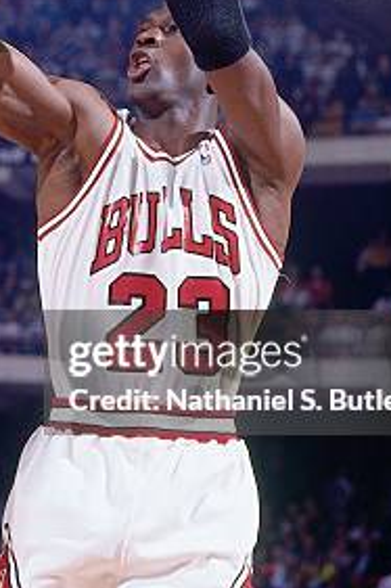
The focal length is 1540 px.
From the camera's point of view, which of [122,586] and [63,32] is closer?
[122,586]

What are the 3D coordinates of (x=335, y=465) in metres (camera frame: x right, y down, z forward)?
(1.72, 2.10, 19.34)

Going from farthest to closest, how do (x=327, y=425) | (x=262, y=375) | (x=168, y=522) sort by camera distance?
(x=327, y=425) > (x=262, y=375) > (x=168, y=522)

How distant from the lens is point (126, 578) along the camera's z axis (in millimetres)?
3831

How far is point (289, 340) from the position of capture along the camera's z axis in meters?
18.6

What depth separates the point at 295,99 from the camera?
20.1 m

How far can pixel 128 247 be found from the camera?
4025 millimetres

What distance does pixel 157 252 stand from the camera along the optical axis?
4.01m

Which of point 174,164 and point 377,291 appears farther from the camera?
point 377,291

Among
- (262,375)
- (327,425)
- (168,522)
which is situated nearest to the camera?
(168,522)

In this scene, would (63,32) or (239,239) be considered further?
(63,32)

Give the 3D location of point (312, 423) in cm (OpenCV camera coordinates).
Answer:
(146, 161, 1953)

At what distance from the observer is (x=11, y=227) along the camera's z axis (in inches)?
877

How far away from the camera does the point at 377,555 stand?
16.8 m

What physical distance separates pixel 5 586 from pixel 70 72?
679 inches

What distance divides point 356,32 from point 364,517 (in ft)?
24.6

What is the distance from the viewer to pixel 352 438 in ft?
64.6

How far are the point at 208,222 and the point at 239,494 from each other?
0.71 m

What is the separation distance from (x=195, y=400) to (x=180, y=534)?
14.5 inches

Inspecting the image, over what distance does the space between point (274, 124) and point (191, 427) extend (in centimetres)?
84

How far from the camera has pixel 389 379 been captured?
17.3m

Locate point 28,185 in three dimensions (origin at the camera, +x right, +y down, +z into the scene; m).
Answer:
(-2.25, -1.45, 20.62)

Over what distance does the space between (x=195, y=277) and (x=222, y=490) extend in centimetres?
55
